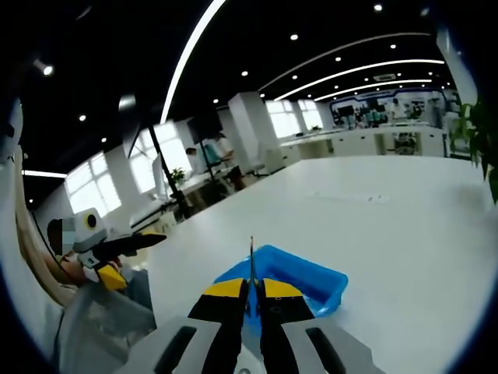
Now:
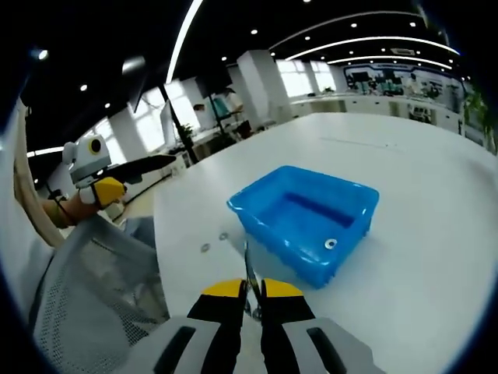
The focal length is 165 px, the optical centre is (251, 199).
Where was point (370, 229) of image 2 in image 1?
[342, 303]
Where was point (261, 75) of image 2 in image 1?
[250, 117]
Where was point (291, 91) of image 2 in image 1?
[280, 132]
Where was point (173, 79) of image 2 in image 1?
[167, 120]
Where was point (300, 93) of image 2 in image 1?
[289, 133]
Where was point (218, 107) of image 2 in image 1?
[208, 154]
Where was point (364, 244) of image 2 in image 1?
[335, 316]
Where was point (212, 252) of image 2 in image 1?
hidden
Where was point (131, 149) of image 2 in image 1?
[125, 188]
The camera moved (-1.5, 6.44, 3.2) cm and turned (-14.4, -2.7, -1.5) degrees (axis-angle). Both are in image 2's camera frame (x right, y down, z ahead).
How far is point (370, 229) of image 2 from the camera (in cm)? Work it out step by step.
In image 1: (342, 303)
Lens distortion: too large to triangulate
Estimated depth ≈ 16.8 cm
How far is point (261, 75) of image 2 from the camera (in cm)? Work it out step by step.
In image 1: (250, 117)
Lens distortion: too large to triangulate
Estimated depth ≈ 311.6 cm
